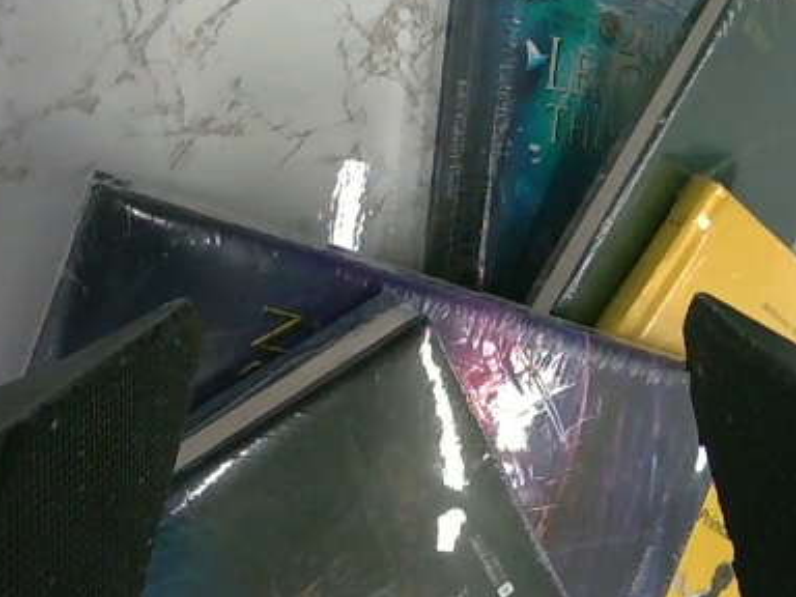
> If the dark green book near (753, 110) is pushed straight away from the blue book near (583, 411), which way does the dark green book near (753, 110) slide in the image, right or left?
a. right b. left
a. right
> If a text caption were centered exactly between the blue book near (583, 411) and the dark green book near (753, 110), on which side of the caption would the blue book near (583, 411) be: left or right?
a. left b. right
a. left
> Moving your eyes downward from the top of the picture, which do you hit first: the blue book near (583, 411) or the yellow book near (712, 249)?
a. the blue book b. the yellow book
b. the yellow book
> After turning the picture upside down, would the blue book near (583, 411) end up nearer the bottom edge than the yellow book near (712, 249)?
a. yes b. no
b. no
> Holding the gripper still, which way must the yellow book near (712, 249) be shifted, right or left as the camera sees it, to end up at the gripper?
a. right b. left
b. left
